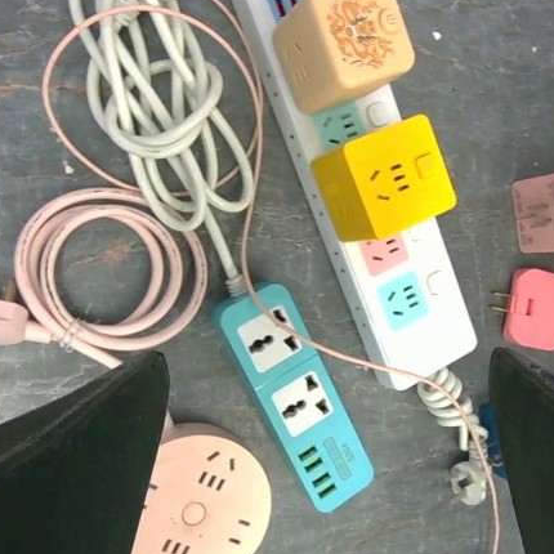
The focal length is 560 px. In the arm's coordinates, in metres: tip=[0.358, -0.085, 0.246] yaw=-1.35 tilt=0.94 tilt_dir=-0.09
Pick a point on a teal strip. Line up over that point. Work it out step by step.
Teal strip: pixel (294, 396)
Spot straight below the gripper: (189, 322)
Gap right in the picture ≈ 0.063 m
Gap up in the picture ≈ -0.049 m
Picture right, in the arm's axes = (cos(yaw), sin(yaw)) = (cos(-1.35), sin(-1.35)) = (0.219, -0.976)
Picture up, in the arm's axes = (-sin(yaw), cos(yaw)) = (0.976, 0.219)
Move = gap right × picture right + gap up × picture up = 0.063 × (0.219, -0.976) + (-0.049) × (0.976, 0.219) = (-0.034, -0.072) m
Target = tip + move = (0.358, -0.085) + (-0.034, -0.072) = (0.324, -0.157) m
Distance to move = √((-0.034)² + (-0.072)²) = 0.080 m
Lined up to begin with (within 0.02 m)? 0.080 ≥ 0.02, so no
